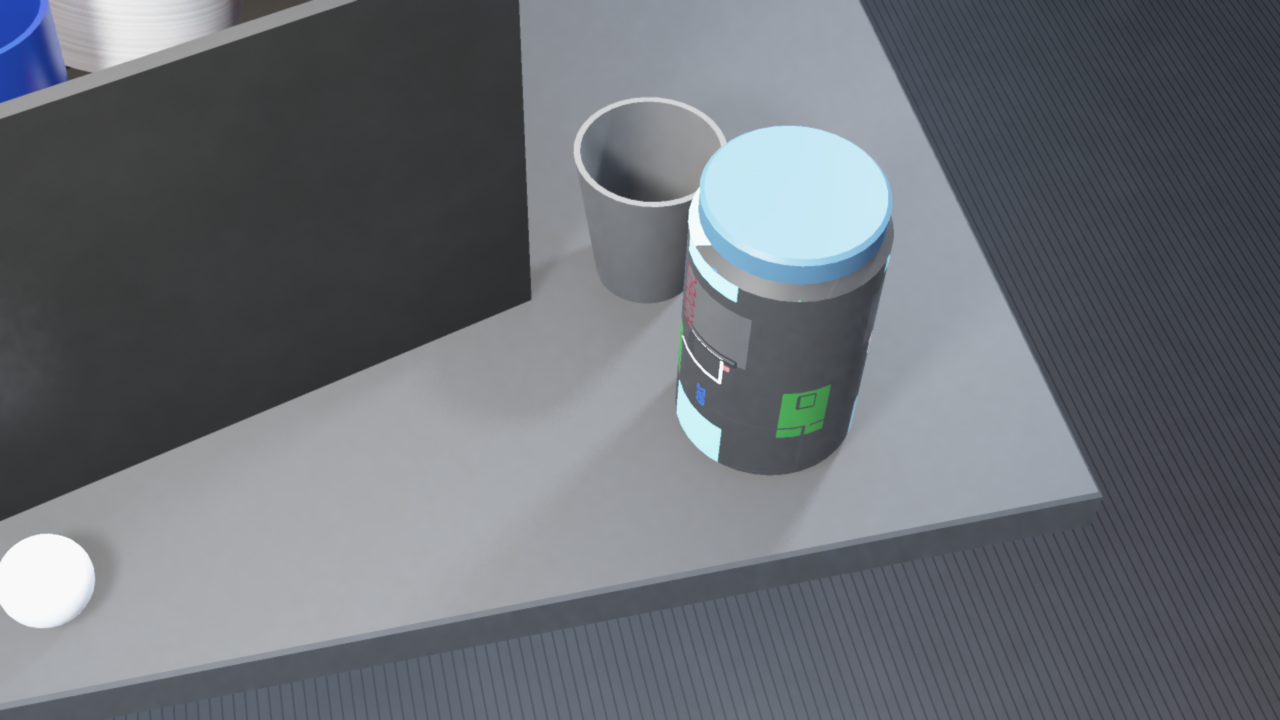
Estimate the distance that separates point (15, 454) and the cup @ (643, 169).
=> ~0.33m
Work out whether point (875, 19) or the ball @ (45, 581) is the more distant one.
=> Point (875, 19)
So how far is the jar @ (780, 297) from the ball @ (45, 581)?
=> ~0.33m
